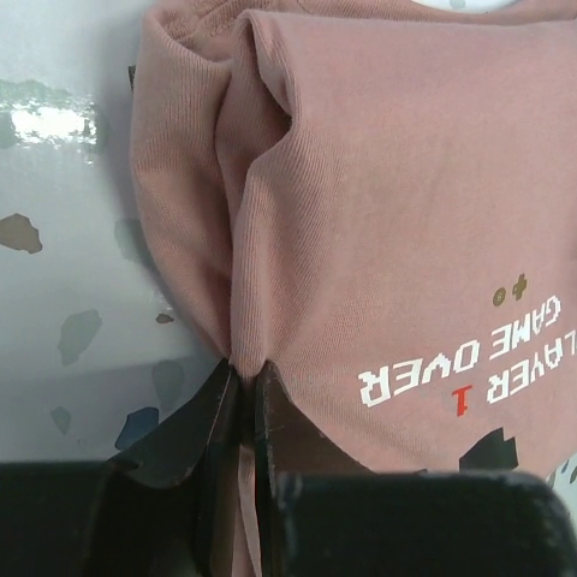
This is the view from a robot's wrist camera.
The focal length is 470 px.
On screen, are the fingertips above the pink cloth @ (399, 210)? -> no
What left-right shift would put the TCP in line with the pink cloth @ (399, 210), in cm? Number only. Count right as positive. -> 4.4
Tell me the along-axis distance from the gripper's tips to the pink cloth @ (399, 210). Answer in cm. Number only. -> 2.6
